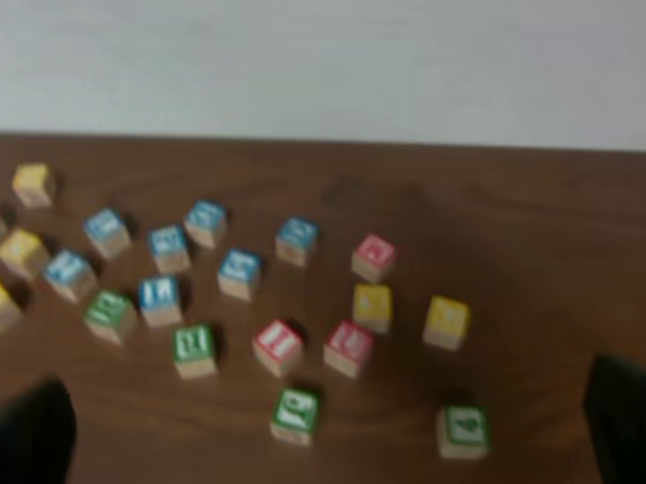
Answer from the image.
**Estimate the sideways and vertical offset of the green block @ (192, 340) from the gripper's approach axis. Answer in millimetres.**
Shift 103mm left and 191mm down.

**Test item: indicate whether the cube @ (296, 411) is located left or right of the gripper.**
Hmm, left.

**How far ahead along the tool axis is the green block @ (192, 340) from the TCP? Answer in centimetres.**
Something like 26.9cm.

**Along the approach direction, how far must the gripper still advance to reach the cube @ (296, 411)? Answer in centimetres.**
Something like 21.7cm.

